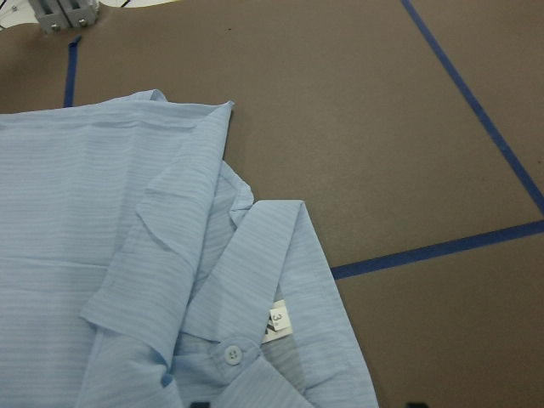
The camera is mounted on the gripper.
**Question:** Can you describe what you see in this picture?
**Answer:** A light blue striped shirt with a button and a white label lies partly folded on a brown surface marked with dark blue lines, with a bit of grey hardware at the top left.

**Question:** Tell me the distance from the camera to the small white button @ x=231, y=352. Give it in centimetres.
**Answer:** 26.9

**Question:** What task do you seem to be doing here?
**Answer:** Probably folding or straightening a garment

